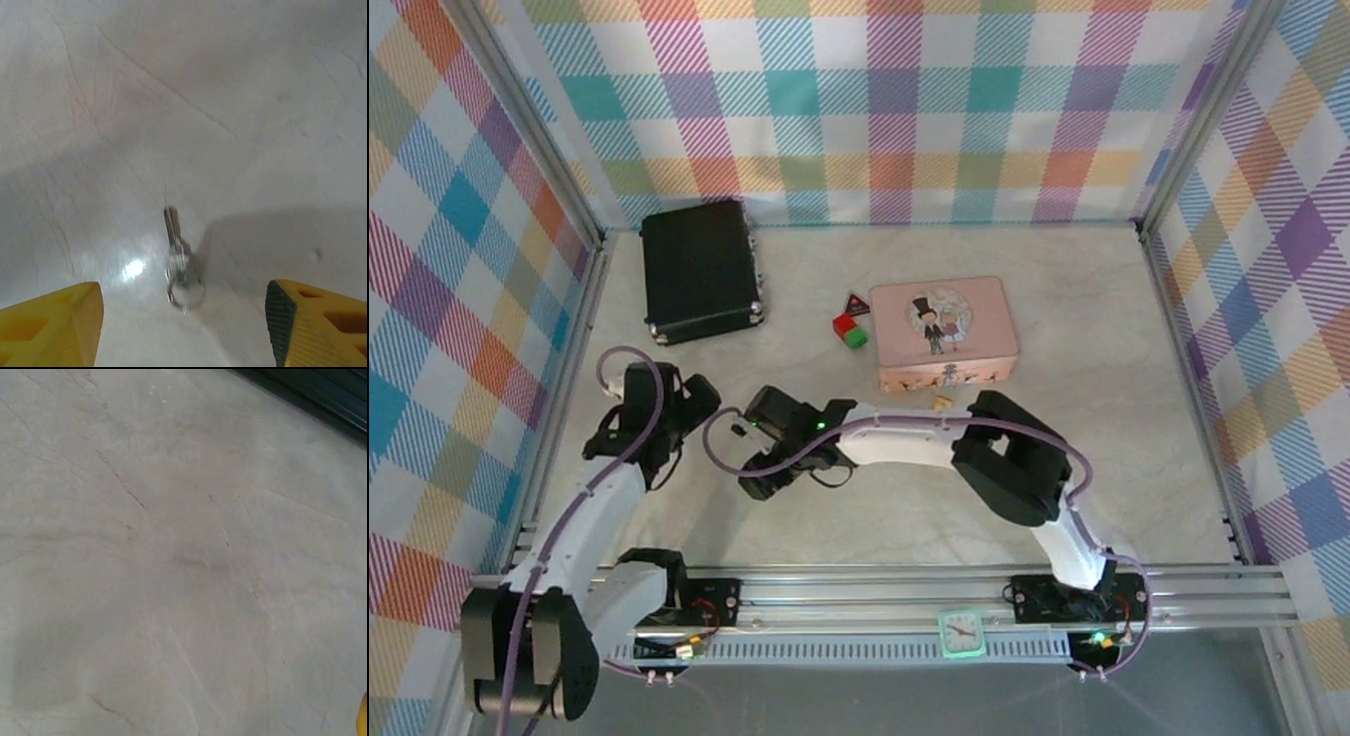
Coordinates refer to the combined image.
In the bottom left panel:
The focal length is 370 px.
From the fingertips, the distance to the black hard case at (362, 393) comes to 20.6 centimetres.
